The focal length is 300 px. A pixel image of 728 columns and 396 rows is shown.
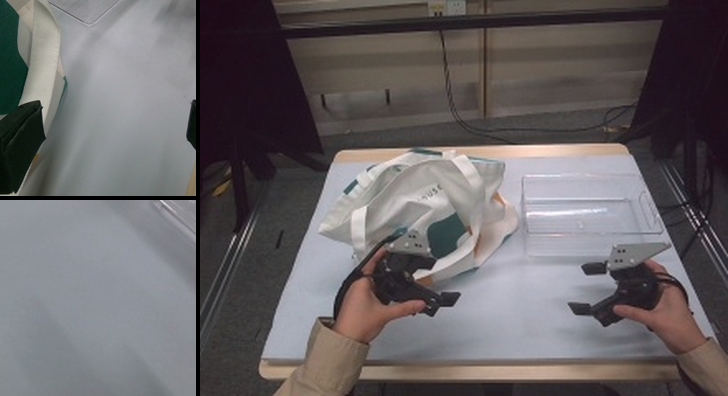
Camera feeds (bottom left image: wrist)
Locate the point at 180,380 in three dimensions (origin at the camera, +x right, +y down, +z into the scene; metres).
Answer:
(0.035, 0.036, 0.140)

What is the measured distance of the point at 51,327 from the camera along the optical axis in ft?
0.50

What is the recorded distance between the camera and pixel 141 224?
0.19m

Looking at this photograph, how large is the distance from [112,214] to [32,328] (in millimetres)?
93

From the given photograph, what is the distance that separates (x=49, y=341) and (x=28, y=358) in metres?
0.01

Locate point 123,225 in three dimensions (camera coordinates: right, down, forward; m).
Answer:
(0.015, -0.045, 0.191)

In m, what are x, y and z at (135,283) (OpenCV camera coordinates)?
(0.020, -0.008, 0.168)

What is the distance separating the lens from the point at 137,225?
0.626ft

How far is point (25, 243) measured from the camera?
0.601 ft

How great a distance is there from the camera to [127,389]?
0.451ft

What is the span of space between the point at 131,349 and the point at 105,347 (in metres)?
0.01

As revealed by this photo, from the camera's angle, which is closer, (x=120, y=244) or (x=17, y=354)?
(x=17, y=354)

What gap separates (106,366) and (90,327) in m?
0.02

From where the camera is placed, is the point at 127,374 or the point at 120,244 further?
the point at 120,244

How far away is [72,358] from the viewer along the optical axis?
145 mm

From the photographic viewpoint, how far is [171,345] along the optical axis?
149 mm

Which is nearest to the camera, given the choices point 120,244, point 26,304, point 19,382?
point 19,382

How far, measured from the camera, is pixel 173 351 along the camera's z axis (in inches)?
5.81

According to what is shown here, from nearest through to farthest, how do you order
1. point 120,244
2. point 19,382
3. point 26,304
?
point 19,382 < point 26,304 < point 120,244

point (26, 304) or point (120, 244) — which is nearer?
point (26, 304)

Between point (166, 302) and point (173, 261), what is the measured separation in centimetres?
2.8

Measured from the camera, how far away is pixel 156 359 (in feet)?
0.48
